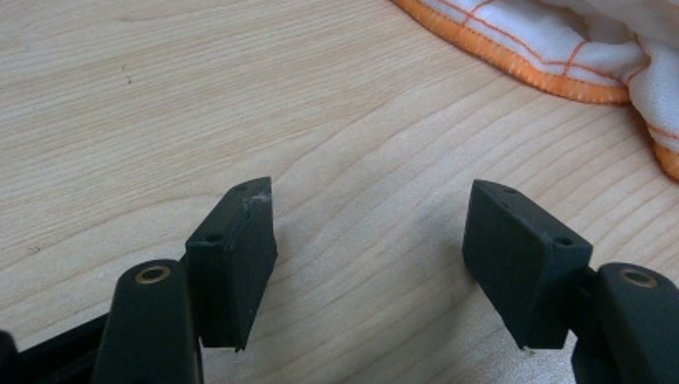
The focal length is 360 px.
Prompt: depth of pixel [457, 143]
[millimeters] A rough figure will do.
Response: 126

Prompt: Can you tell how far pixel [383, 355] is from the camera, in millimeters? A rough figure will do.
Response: 92

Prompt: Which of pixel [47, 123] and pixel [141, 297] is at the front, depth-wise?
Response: pixel [141, 297]

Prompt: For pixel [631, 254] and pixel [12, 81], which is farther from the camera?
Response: pixel [12, 81]

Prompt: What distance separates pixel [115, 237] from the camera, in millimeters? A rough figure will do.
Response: 106

